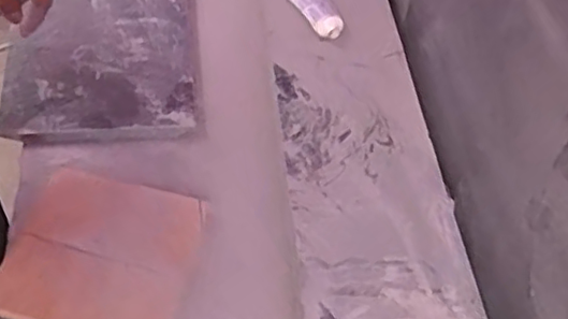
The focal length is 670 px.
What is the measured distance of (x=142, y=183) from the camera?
2.361 ft

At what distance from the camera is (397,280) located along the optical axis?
1.873 ft

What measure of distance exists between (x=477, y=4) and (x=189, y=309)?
382 mm

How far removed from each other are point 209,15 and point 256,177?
0.322 meters

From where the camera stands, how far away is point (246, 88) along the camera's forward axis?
2.675ft

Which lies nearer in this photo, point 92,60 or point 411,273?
point 411,273

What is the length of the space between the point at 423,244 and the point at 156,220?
27.0 cm

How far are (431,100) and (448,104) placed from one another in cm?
3.6

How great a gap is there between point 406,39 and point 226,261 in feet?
1.096

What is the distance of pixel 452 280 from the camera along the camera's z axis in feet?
1.858

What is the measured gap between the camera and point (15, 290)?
61.2 centimetres

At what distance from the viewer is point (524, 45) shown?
516 millimetres

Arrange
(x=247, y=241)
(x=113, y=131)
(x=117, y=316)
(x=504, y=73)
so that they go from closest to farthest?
(x=504, y=73) → (x=117, y=316) → (x=247, y=241) → (x=113, y=131)

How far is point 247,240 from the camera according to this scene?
0.681m

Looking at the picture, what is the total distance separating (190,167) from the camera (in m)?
0.746

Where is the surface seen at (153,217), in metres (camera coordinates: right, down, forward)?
(-0.136, 0.060, 0.686)

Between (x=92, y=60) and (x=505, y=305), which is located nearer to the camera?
(x=505, y=305)

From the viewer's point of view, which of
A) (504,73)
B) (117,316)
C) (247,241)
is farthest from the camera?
(247,241)

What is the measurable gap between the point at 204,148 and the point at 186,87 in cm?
8.1

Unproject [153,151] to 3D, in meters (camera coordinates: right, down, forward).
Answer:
(-0.148, -0.008, 0.751)

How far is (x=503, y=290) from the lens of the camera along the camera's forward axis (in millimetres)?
579

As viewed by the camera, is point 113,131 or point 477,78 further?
point 113,131

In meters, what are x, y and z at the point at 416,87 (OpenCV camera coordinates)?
(0.140, -0.077, 0.723)
